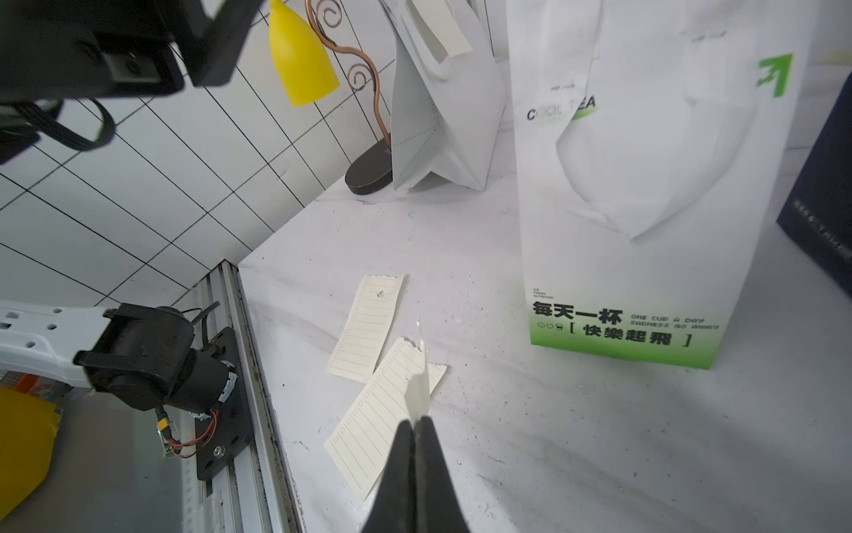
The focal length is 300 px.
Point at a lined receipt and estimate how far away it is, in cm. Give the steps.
Pixel: (356, 352)
Opposite edges: (347, 377), (385, 276)
Span in the image = √((385 − 347)² + (377 − 276)²) = 108 px
Physical span ≈ 12.7 cm
Depth = focal length × physical span / span in the image = 300 × 12.7 / 108 = 35.3 cm
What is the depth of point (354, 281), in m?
0.427
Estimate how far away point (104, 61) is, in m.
0.118
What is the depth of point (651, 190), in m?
0.163
